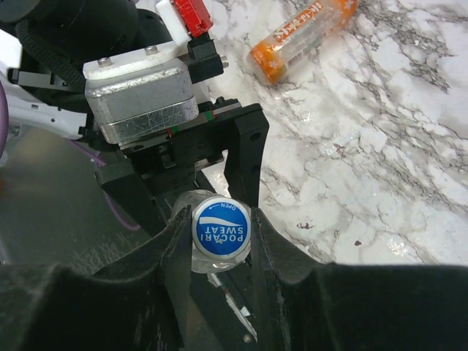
**If the bottle at (293,40) were moved to the opposite side of the gripper, would it then be to the right of the gripper from the camera's view?
1: yes 2: no**
2

**In image pixels, stepping by dx = x of the blue cap at (221,219) minus x of the bottle at (293,40) moves you which way, left or right?
1: right 2: left**
2

**To stretch a string straight from the camera to one object, which needs the longer string, the blue cap at (221,219) or the bottle at (293,40)?
1: the blue cap 2: the bottle**
2

**If you scatter-plot the objects' pixel coordinates on matplotlib's default y-up axes without inverting them, which of the bottle at (293,40) or the blue cap at (221,219) is plotted higher?
1: the blue cap 2: the bottle**
1

